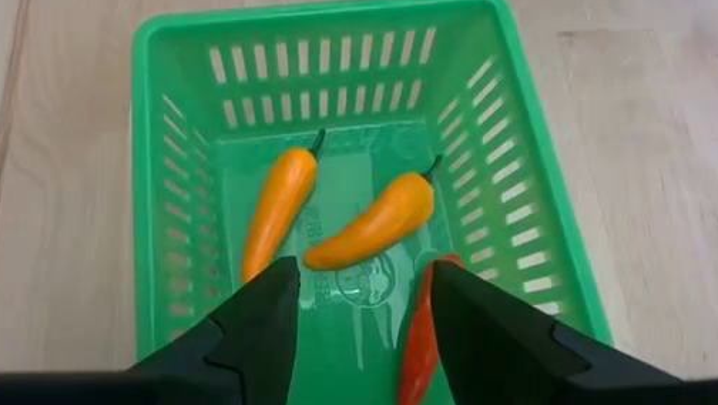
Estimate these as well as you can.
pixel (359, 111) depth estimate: 17.9 centimeters
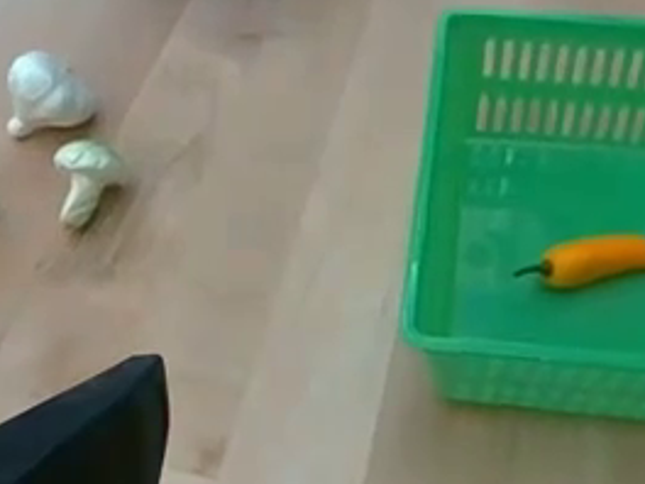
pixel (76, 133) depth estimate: 35.9 centimeters
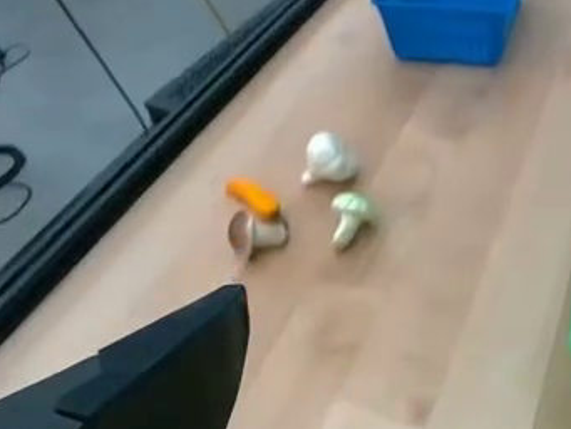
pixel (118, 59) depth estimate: 250.4 centimeters
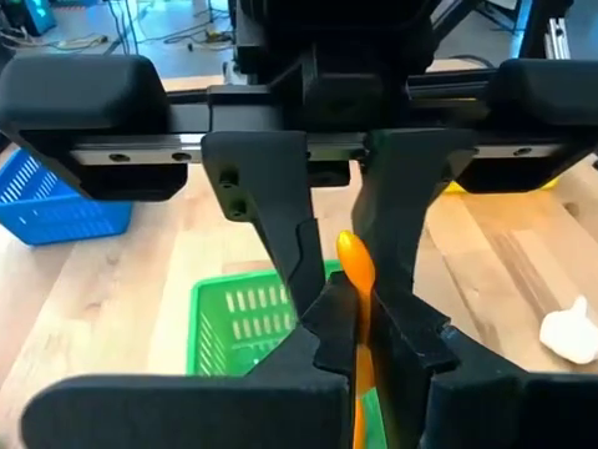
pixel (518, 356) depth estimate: 26.4 centimeters
